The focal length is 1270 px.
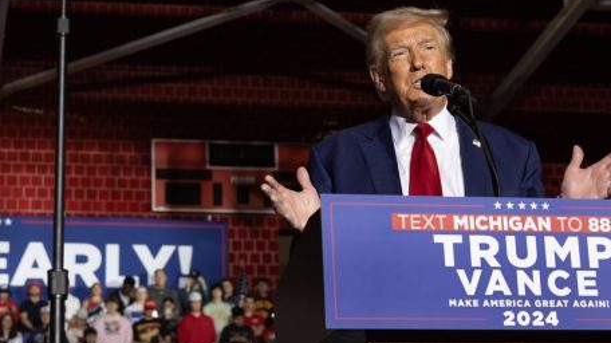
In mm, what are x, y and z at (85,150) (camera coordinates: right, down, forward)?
(-2455, -230, 14069)

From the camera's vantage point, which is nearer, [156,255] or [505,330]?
[505,330]

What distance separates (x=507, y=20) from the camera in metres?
15.3

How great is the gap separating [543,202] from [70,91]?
1206 cm

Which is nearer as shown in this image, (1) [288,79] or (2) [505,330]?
(2) [505,330]

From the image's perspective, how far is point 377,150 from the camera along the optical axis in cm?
320

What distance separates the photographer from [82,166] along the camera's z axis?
14.0 m

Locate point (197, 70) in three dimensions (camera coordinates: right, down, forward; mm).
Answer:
(-1243, -1166, 14606)

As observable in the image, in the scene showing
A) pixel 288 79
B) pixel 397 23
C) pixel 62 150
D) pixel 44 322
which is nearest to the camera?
pixel 397 23

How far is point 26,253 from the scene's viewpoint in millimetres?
13211

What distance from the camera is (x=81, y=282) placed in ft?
43.6

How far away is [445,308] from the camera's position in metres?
2.42

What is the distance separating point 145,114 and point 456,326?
39.9 ft

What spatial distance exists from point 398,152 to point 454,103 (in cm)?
32

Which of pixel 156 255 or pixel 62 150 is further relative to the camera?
pixel 156 255

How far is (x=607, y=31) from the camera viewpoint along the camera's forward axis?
15576 mm

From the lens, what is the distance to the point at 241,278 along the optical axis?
1375 cm

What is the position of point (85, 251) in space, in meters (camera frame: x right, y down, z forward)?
(-2.33, 0.85, 13.39)

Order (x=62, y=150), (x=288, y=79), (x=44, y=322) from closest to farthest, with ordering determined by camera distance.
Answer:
(x=62, y=150)
(x=44, y=322)
(x=288, y=79)

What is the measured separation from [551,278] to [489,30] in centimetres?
1303

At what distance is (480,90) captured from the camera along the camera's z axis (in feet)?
49.8

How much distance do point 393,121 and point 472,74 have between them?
12.0 meters

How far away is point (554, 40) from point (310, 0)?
2417 millimetres
